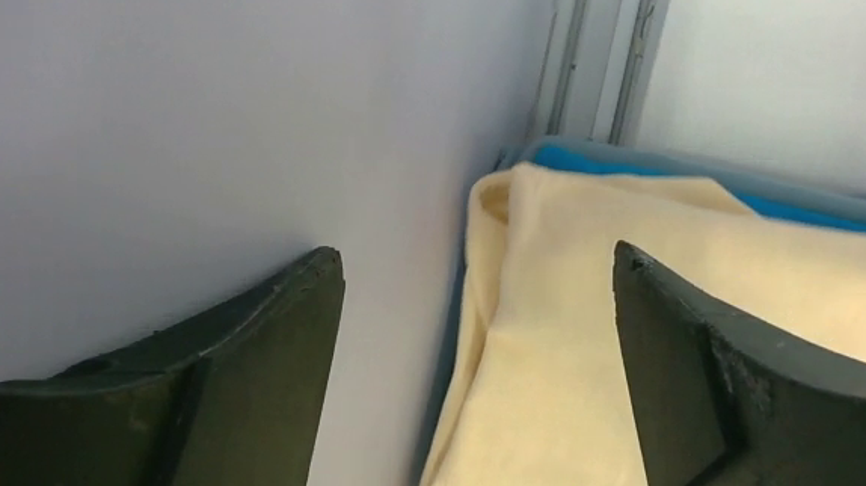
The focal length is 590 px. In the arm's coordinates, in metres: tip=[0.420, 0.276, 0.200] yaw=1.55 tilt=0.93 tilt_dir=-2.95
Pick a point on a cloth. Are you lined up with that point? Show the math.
Cloth: pixel (534, 455)
Where the gripper would land if it went straight down: (547, 237)
Offset right in the picture ~ -0.008 m
Offset up in the picture ~ -0.096 m
Picture right, in the arm's axes = (cos(yaw), sin(yaw)) = (cos(1.55), sin(1.55)) = (0.021, 1.000)
Picture up, in the arm's axes = (-sin(yaw), cos(yaw)) = (-1.000, 0.021)
Move = offset right * picture right + offset up * picture up = -0.008 * (0.021, 1.000) + (-0.096) * (-1.000, 0.021) = (0.096, -0.010) m
Goal = tip + move = (0.420, 0.276) + (0.096, -0.010) = (0.516, 0.266) m
Length of the move = sqrt(0.096**2 + (-0.010)**2) = 0.097 m
Lined up (within 0.02 m)? 0.097 >= 0.02, so no
